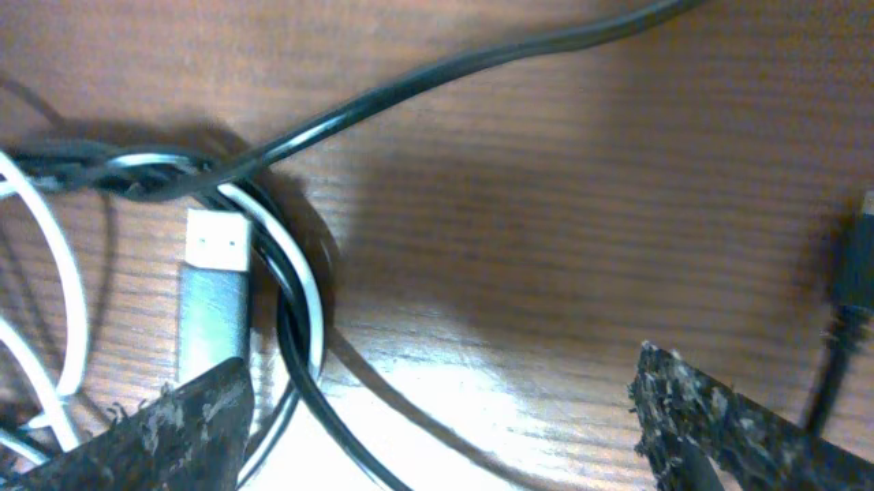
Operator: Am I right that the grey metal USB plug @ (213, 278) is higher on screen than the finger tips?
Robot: Yes.
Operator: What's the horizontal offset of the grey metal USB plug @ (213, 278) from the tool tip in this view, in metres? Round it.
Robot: About 0.05 m to the left, I think.
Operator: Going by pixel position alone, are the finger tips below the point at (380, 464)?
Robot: No.
